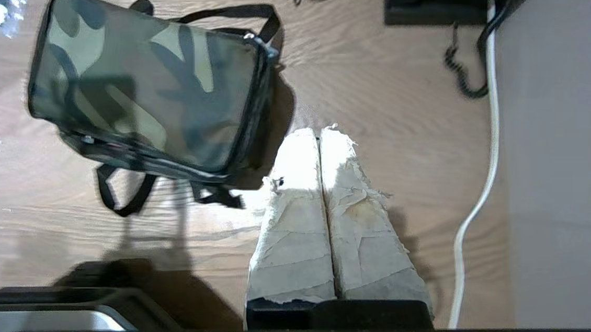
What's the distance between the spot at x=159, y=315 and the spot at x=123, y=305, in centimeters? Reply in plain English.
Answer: The distance separating the spot at x=159, y=315 and the spot at x=123, y=305 is roughly 5.9 centimeters.
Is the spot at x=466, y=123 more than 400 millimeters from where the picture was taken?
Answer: Yes.
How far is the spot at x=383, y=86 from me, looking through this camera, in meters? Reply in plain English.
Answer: The range from the camera to the spot at x=383, y=86 is 0.632 meters.
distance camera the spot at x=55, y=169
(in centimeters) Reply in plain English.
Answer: Relative to the camera, the spot at x=55, y=169 sits at a depth of 62.6 centimeters.
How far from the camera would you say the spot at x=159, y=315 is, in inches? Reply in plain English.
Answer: From the lens, the spot at x=159, y=315 is about 16.9 inches away.
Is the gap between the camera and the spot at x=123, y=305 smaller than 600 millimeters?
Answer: Yes.
